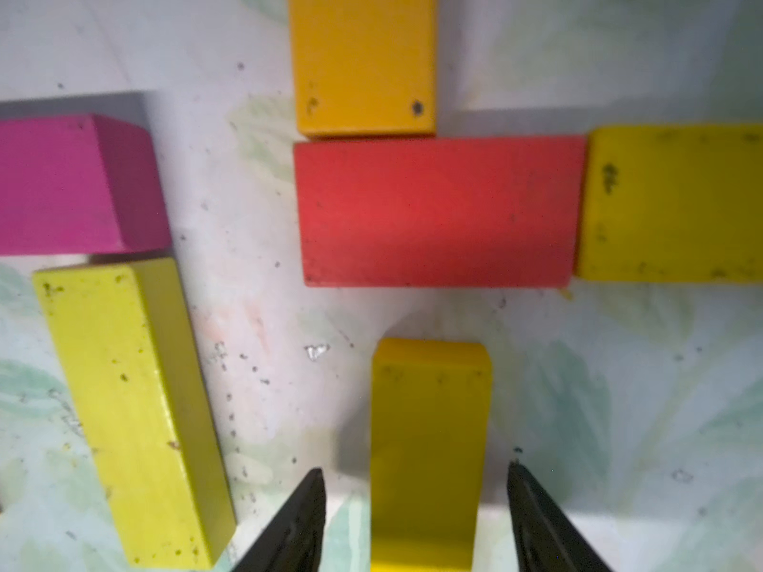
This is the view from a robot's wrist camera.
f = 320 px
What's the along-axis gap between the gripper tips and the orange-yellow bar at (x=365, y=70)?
Around 12 millimeters
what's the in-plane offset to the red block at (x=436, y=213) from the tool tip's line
2 millimeters to the right, 71 millimeters up
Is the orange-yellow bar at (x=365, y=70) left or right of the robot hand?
Left
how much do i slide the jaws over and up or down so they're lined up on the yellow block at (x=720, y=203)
58 millimeters to the right, 74 millimeters up
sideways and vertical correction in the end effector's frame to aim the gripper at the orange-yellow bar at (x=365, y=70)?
13 millimeters to the left, 96 millimeters up
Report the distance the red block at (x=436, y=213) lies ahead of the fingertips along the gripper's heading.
Around 6 millimeters
